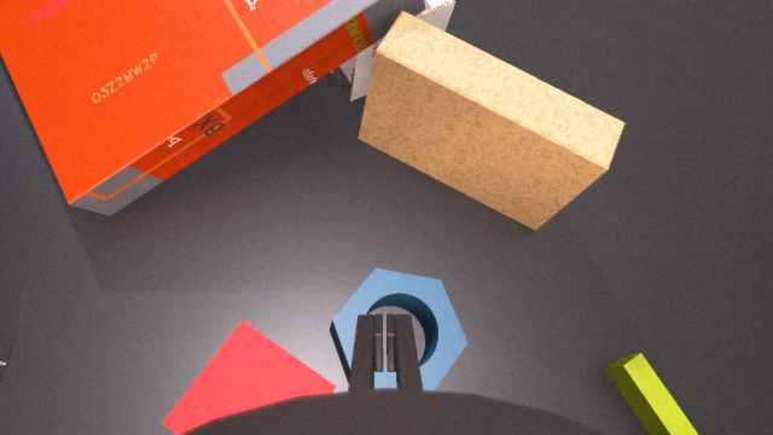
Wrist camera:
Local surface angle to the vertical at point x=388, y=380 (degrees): 90°
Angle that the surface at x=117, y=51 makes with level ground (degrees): 21°
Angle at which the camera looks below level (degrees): 67°
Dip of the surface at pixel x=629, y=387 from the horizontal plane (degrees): 89°
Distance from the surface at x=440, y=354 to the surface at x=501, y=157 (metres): 0.069 metres
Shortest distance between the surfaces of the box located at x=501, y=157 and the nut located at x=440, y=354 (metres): 0.044 metres
